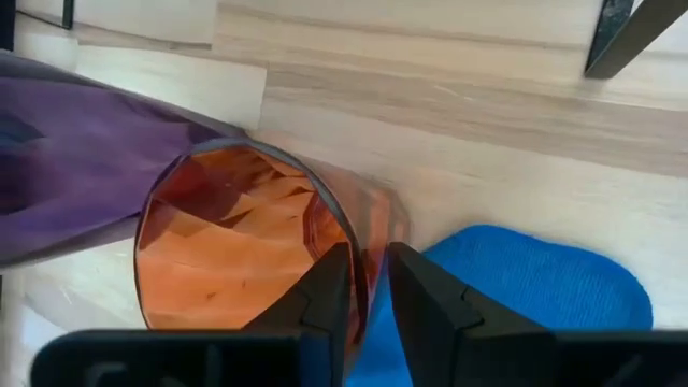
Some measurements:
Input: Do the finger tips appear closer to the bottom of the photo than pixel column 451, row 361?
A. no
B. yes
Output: A
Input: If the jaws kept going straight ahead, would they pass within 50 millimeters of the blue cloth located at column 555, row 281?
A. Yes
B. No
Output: B
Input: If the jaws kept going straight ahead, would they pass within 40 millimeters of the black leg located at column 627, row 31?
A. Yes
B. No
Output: B
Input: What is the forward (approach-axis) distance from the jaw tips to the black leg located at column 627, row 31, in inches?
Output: 0.9 inches
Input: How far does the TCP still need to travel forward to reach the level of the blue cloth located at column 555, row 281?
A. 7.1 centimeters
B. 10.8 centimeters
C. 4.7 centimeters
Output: C
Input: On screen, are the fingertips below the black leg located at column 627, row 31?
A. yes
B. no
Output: A
